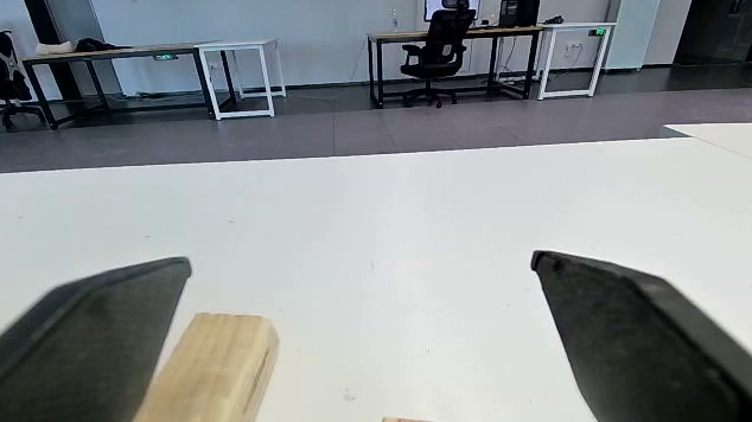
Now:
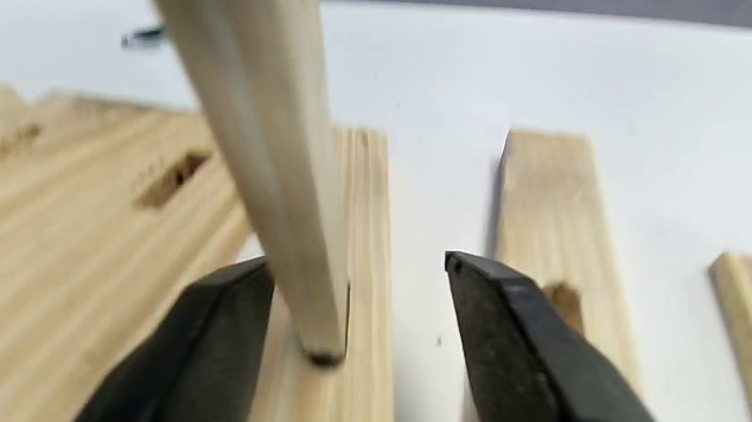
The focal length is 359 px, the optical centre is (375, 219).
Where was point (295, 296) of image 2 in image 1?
out of view
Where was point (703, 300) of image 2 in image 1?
out of view
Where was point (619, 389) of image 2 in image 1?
on the gripper
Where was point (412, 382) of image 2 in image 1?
out of view
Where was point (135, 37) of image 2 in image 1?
out of view
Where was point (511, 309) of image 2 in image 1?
on the gripper
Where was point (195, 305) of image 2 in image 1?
on the gripper
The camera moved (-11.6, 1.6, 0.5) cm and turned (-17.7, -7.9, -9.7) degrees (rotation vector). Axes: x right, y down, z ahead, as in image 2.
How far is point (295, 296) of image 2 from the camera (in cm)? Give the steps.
Same point in image 1: out of view, so can't triangulate
Depth by eye ≈ 7.6 cm
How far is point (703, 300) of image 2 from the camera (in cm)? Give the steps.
Same point in image 1: out of view, so can't triangulate
Depth by eye ≈ 14.2 cm
